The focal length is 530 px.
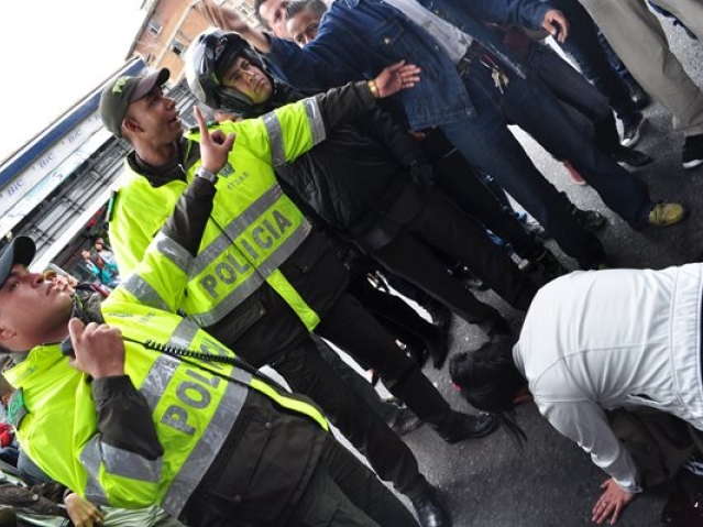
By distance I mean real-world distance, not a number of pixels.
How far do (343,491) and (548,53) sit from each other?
2.42m

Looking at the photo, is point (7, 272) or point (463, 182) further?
point (463, 182)

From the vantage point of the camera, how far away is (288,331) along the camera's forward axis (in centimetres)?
226

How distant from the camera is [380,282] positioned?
128 inches

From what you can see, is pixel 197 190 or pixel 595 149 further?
pixel 595 149

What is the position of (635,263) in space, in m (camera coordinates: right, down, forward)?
(1.45, 0.00, 2.69)

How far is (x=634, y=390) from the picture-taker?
1437 mm

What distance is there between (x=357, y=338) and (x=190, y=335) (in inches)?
35.4

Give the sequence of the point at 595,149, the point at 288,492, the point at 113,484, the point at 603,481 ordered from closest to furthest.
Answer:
the point at 113,484 → the point at 288,492 → the point at 603,481 → the point at 595,149

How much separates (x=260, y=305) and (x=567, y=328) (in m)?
1.22

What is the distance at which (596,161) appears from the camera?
2.54 metres

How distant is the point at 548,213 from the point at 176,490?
6.60 ft

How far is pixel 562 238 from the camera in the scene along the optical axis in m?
2.65

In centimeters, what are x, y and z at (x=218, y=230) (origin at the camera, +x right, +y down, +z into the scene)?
(-52, -13, 210)

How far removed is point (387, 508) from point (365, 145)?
1511 millimetres

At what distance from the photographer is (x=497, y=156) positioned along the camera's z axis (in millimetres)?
2458

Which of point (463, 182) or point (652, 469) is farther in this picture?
point (463, 182)

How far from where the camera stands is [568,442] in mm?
2313

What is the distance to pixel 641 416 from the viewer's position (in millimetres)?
1856

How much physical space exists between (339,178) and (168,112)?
2.49ft

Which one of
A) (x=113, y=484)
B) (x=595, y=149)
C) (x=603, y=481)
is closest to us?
(x=113, y=484)

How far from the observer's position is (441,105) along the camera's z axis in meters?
2.37

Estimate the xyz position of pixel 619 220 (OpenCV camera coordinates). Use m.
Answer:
(1.52, -0.24, 2.98)
